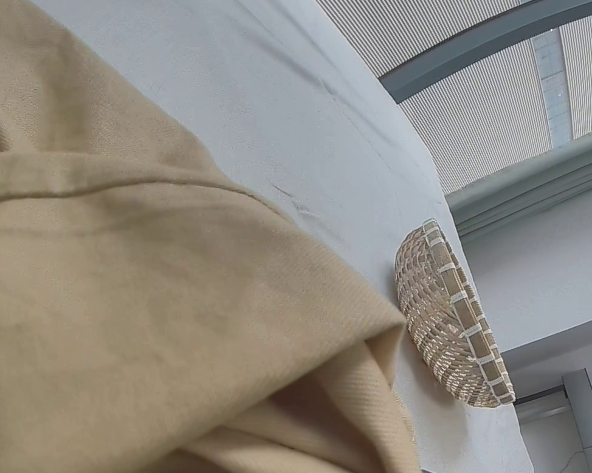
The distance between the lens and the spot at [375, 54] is 1.24 m.
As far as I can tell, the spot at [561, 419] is 1.35 m from the camera.
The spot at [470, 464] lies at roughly 0.31 m from the camera.
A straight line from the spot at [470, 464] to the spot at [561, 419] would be 2.03 m long.
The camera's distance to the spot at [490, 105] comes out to 1.24 m.
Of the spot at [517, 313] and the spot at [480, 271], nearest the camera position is the spot at [517, 313].
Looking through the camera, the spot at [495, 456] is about 0.39 m away.
